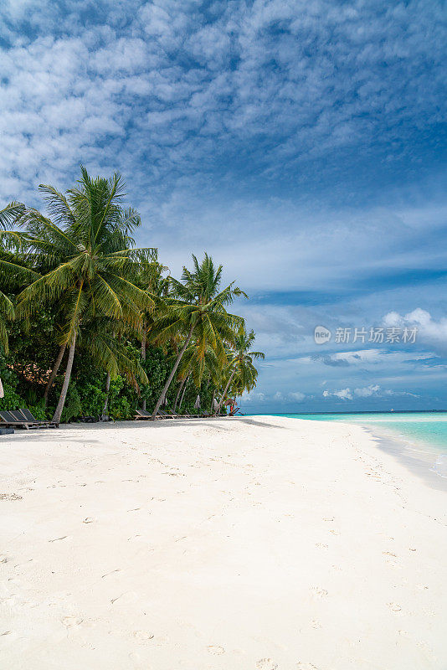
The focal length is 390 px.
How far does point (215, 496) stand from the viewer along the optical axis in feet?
16.8

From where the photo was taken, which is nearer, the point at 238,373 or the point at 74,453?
the point at 74,453

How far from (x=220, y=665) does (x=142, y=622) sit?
1.76 ft

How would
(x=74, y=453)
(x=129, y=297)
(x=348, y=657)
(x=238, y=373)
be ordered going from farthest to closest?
(x=238, y=373), (x=129, y=297), (x=74, y=453), (x=348, y=657)

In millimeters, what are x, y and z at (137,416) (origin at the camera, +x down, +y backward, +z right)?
(4314, -20859, -4535)

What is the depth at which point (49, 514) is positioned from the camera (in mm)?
3881

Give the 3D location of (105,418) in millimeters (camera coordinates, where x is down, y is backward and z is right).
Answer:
(3921, -18578, -5576)

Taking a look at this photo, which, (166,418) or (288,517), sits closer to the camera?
(288,517)

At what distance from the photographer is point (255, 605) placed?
2.54 metres

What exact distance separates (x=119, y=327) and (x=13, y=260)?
473 centimetres

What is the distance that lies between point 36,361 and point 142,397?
683 centimetres

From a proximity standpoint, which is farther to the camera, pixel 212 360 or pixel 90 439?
pixel 212 360

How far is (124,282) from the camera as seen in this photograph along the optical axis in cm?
1540

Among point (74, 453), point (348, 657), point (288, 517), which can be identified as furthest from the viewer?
point (74, 453)

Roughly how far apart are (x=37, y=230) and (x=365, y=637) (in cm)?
1601

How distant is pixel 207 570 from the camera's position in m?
2.97

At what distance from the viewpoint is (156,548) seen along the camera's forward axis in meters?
3.30

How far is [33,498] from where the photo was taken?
171 inches

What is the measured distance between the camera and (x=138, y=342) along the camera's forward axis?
22.9 metres

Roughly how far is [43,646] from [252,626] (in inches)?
44.7

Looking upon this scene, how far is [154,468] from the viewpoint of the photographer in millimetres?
6625

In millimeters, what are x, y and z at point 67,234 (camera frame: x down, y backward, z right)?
(-4020, -15727, -6221)

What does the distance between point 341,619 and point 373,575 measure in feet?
2.68
